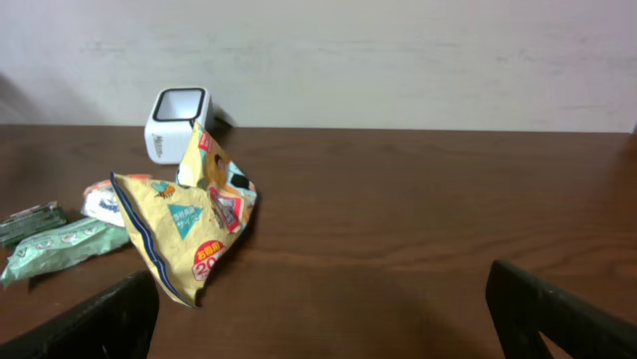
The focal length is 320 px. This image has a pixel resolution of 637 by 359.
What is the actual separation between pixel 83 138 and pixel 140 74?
15.6 centimetres

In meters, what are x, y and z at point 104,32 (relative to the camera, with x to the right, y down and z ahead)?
(-0.351, -0.242, 0.531)

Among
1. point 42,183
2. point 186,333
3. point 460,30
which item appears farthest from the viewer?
point 460,30

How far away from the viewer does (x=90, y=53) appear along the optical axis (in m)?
0.551

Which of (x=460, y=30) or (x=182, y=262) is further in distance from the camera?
(x=460, y=30)

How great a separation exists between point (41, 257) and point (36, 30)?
457mm

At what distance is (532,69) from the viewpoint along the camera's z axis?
525 mm

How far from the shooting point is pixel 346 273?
30.9 cm

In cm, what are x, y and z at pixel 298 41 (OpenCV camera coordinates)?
(-2.8, -22.1, 52.1)

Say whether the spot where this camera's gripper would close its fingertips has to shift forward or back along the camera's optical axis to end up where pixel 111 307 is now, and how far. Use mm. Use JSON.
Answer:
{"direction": "back", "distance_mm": 21}

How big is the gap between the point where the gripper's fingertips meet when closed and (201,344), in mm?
203

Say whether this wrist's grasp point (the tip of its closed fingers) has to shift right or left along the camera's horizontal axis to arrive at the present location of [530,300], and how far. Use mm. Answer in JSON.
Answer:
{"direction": "right", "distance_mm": 51}

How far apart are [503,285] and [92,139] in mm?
671

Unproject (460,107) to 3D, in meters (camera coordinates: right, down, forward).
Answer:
(0.254, -0.124, 0.565)

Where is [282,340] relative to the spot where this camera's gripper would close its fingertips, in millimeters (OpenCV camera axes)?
(-26, 92, 157)

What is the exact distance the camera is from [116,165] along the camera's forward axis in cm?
49.2

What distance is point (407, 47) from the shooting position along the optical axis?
0.516 metres

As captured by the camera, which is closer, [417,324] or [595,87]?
[417,324]

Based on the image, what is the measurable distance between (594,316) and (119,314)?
10.1 centimetres

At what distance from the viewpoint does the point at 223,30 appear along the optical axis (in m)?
0.519

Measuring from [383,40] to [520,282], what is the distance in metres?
0.501

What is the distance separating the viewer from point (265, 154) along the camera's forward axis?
51.7 centimetres

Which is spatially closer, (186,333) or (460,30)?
(186,333)

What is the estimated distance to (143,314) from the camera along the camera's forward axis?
0.085 metres

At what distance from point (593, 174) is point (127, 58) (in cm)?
75.4

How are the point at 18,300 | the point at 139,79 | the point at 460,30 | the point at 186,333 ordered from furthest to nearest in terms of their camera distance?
the point at 139,79 > the point at 460,30 > the point at 18,300 > the point at 186,333

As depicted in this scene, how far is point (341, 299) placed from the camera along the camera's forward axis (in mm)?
284
